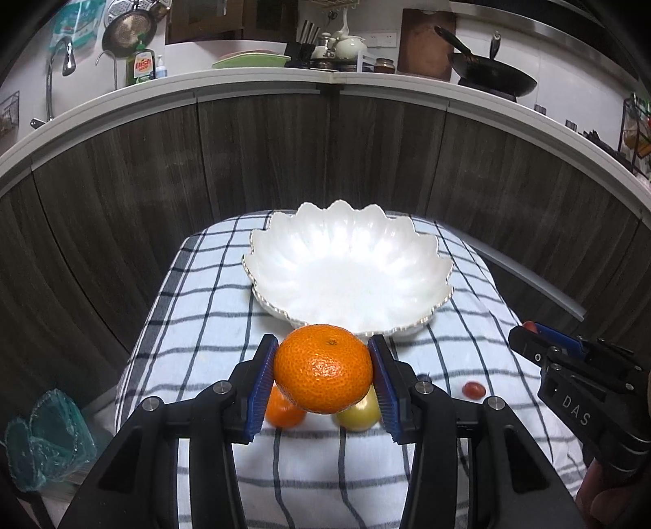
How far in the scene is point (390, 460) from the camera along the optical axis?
18.5 centimetres

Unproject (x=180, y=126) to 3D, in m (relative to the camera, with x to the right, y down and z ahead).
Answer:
(-0.308, -0.326, 0.403)

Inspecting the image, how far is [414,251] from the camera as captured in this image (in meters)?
0.38

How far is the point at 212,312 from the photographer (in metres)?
0.31

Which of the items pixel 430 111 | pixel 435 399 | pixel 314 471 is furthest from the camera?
pixel 430 111

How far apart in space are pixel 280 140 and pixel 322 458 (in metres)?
0.72

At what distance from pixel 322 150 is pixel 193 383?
2.545ft

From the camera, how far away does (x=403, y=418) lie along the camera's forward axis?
63 mm

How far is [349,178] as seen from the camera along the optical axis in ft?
2.57

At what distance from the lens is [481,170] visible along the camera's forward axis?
1.586 feet

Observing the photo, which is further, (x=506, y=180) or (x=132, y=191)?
(x=506, y=180)

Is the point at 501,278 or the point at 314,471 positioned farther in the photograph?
the point at 501,278

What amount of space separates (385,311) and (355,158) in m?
0.58

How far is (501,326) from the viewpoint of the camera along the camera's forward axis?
298 mm

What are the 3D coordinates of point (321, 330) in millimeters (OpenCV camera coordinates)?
(-1, 24, 109)

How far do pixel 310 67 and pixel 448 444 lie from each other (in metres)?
1.42

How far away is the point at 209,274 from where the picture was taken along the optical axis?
1.215 ft
